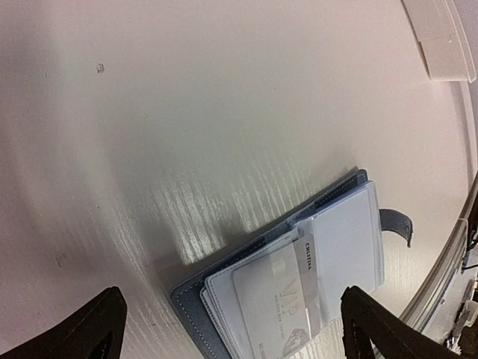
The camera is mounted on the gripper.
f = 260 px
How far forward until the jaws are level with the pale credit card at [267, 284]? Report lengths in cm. Something like 3.5 centimeters.
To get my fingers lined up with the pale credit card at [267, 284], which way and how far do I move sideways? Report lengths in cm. My estimate is 2.1 centimeters right.
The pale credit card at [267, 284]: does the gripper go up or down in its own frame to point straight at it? Shift down.
